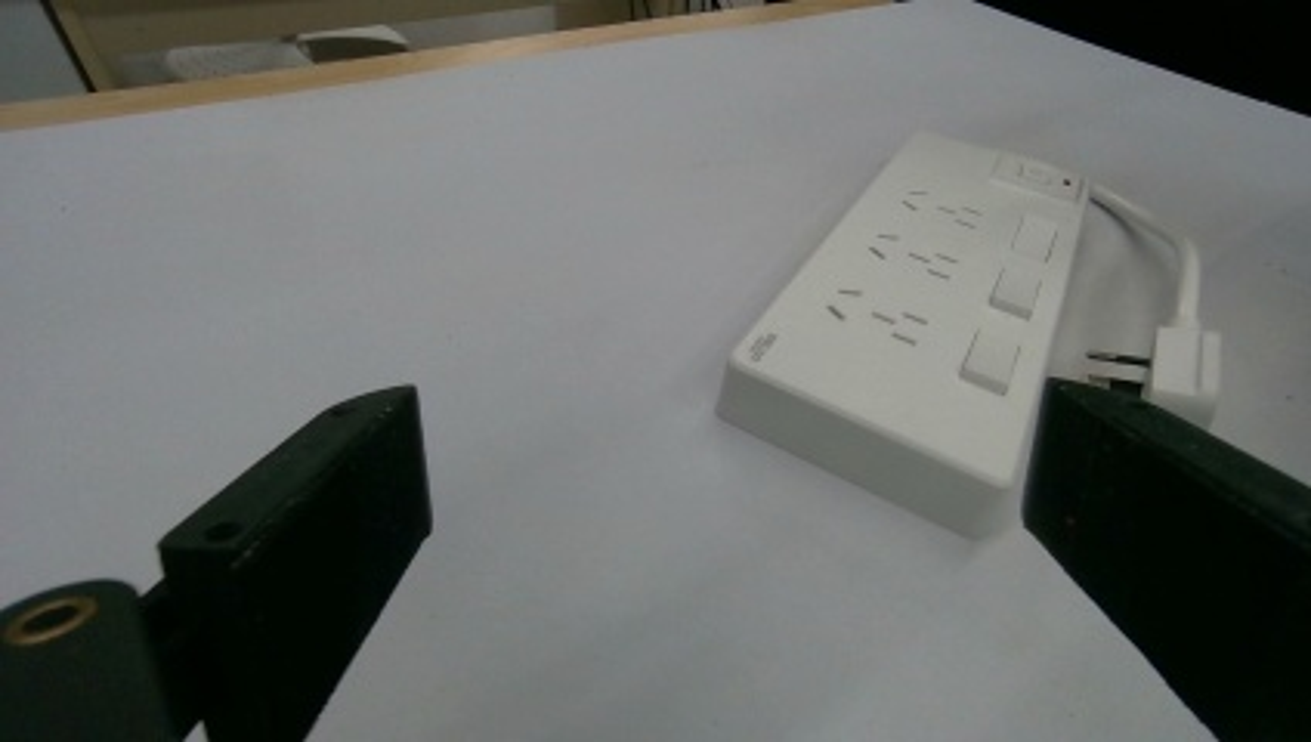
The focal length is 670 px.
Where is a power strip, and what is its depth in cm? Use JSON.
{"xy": [885, 375], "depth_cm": 20.3}
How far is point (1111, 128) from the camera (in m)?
0.418
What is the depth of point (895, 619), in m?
0.171
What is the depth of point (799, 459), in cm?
20.7
